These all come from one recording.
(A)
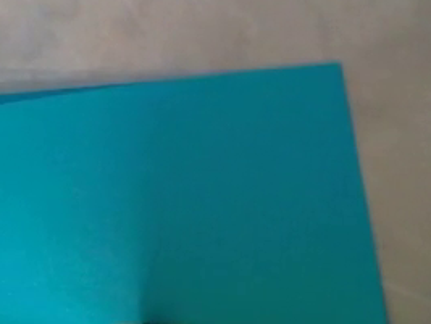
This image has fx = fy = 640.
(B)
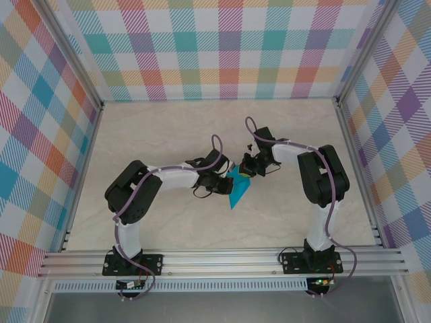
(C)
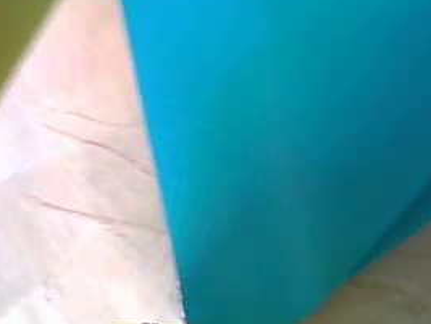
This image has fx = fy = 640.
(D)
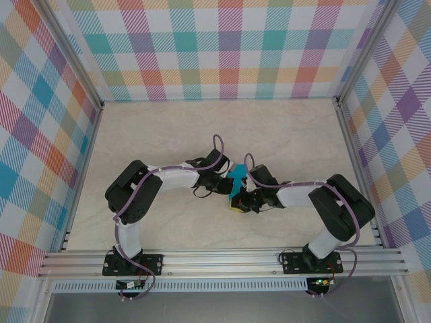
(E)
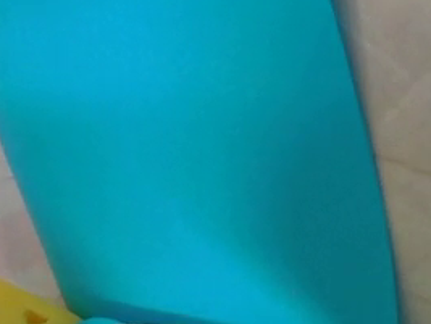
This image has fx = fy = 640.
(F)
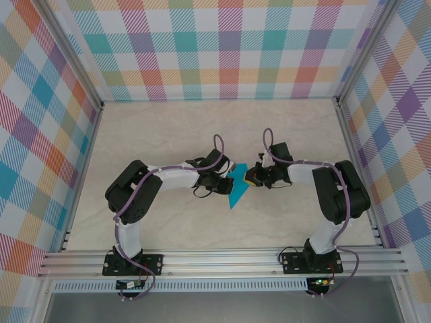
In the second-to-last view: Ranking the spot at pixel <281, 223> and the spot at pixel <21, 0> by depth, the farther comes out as the spot at pixel <21, 0>.
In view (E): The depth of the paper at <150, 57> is ten centimetres.
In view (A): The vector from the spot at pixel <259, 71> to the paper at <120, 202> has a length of three centimetres.
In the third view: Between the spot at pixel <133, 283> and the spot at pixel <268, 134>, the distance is five centimetres.
